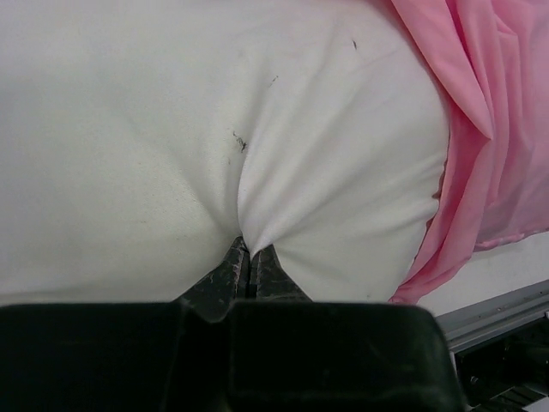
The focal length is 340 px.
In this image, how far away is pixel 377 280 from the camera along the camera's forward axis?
0.639 feet

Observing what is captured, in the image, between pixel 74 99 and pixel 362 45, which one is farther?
pixel 362 45

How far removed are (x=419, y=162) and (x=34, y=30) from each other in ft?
0.696

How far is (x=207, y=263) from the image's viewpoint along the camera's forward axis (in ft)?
0.523

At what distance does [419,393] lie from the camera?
2.9cm

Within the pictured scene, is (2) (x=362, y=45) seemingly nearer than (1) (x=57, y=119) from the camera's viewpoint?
No

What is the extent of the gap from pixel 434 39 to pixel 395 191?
106mm

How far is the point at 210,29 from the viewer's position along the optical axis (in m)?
0.173

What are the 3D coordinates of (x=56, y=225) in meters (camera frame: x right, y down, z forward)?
(-0.091, 0.007, 0.144)

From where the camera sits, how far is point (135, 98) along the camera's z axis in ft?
0.509

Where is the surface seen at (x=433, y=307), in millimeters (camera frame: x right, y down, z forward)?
(220, 131, 445)

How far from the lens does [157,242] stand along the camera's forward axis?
151 mm

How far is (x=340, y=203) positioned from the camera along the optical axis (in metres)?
0.179

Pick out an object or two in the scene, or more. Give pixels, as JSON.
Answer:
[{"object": "pillowcase", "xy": [497, 120]}]

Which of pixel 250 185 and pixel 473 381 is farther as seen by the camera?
pixel 473 381

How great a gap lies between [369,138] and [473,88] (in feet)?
0.289

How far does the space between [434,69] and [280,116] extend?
4.71 inches

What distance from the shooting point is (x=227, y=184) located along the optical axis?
0.526ft
